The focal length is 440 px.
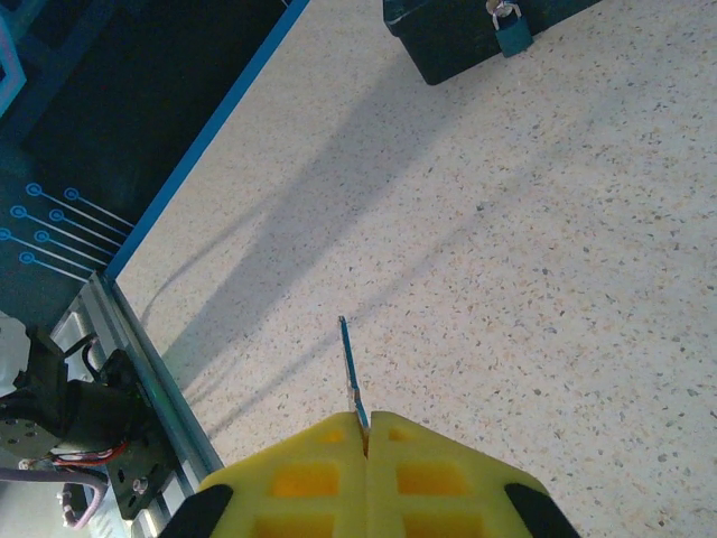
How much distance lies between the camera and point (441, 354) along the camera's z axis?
11.39 inches

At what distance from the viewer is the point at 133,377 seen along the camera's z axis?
474 millimetres

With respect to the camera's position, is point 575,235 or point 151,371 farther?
point 151,371

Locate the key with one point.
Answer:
(351, 370)

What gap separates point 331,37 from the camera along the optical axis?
556mm

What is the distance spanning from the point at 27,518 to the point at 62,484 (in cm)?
6.7

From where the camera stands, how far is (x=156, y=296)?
1.757 ft

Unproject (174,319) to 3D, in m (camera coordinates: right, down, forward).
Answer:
(-0.209, 0.052, 0.491)

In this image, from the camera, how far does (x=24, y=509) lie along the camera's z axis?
0.508 m

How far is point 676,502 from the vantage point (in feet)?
0.638

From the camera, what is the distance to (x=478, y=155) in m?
0.341

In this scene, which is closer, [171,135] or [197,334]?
[197,334]

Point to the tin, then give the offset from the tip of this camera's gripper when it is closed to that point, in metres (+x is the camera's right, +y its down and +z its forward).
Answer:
(448, 39), offset (0.072, -0.229, 0.269)

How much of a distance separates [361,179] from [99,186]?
45.0 centimetres

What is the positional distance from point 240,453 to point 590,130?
35.5cm

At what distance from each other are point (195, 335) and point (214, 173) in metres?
0.237

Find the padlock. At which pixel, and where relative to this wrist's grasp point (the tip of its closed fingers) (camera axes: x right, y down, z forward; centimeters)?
(511, 25), offset (11.8, -23.1, 25.0)

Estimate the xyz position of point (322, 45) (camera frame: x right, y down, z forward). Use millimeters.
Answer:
(-49, -294, 562)

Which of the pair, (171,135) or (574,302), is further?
(171,135)

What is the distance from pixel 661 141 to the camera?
264 millimetres
